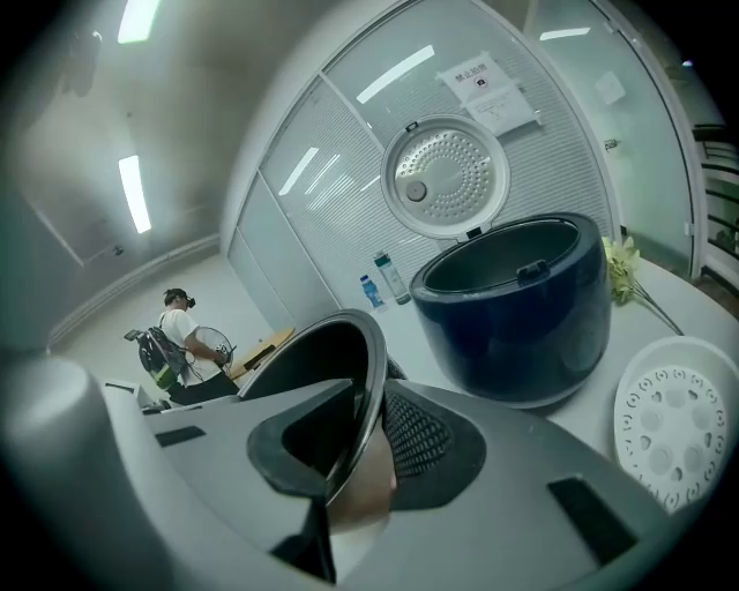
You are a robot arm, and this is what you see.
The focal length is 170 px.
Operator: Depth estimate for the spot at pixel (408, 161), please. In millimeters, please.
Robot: Roughly 319 millimeters.
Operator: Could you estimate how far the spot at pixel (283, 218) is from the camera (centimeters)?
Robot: Roughly 155.7 centimeters.
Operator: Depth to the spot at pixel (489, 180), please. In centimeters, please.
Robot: Roughly 27.3 centimeters.
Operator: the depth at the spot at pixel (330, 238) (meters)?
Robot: Roughly 1.399 meters.
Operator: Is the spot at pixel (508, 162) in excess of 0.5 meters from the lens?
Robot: No.
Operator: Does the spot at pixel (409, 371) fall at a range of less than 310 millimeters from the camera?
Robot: No.
